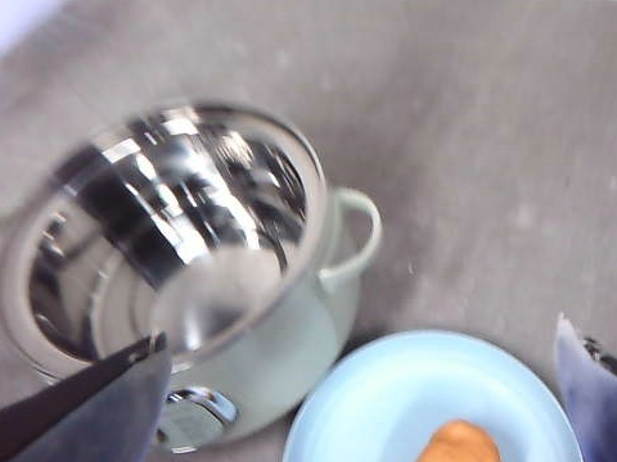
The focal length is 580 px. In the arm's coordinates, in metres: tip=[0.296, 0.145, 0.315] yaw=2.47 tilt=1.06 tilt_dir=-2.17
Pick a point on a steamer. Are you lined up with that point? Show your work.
Steamer: at (319, 316)
Going straight down, the gripper lands: below the image
Gap right in the image ≈ -0.059 m
Gap up in the image ≈ 0.141 m
Image right, in the arm's axes = (cos(yaw), sin(yaw)) = (cos(2.47), sin(2.47)) = (-0.783, 0.622)
Image up, in the arm's axes = (-sin(yaw), cos(yaw)) = (-0.622, -0.783)
Move = gap right × image right + gap up × image up = -0.059 × (-0.783, 0.622) + 0.141 × (-0.622, -0.783) = (-0.042, -0.147) m
Goal = tip + move = (0.296, 0.145) + (-0.042, -0.147) = (0.254, -0.002) m
Distance to move = √((-0.042)² + (-0.147)²) = 0.153 m
Lined up (within 0.02 m)? 0.153 ≥ 0.02, so no
